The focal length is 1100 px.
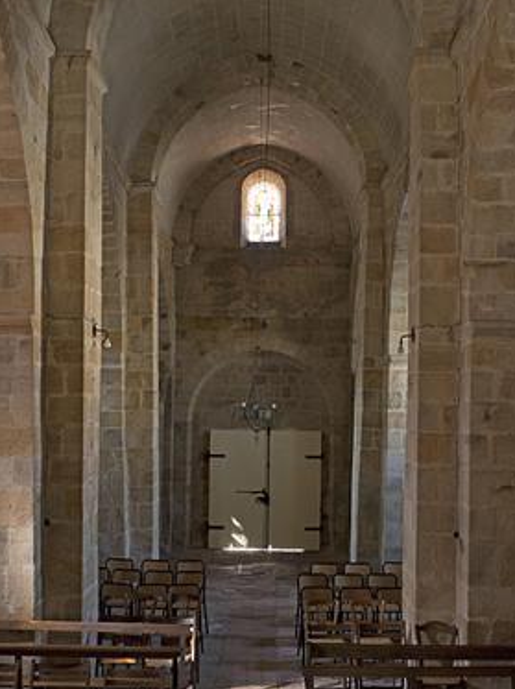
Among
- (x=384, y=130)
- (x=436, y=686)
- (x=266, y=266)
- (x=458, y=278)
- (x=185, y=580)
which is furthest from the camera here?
(x=266, y=266)

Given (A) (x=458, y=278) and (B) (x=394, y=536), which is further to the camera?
(B) (x=394, y=536)

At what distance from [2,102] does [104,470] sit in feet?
28.5

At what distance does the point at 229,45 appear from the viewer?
647 inches

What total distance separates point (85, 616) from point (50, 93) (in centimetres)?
518

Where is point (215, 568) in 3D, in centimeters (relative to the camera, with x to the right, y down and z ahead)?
(-79, 417, 2051)

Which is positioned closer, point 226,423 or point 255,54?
point 255,54

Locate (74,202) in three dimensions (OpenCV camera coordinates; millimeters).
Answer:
(-1801, -1400, 10879)

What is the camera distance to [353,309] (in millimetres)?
21959

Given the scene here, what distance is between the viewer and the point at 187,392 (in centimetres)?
2259

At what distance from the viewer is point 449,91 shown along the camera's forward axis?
421 inches

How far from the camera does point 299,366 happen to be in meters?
23.1

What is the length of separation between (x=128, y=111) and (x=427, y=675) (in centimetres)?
1043

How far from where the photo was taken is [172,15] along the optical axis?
14387 mm

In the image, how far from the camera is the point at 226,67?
674 inches

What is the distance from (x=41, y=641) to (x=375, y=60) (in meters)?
8.60

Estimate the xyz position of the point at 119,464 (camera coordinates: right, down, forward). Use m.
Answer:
(-2.16, 1.87, 17.17)

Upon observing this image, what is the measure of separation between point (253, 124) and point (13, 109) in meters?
11.6

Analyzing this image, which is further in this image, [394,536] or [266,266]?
[266,266]

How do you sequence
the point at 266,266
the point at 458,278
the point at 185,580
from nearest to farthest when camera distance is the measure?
1. the point at 458,278
2. the point at 185,580
3. the point at 266,266

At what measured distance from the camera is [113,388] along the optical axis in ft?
57.4

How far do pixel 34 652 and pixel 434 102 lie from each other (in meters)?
6.26

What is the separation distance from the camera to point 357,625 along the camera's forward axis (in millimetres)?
10071
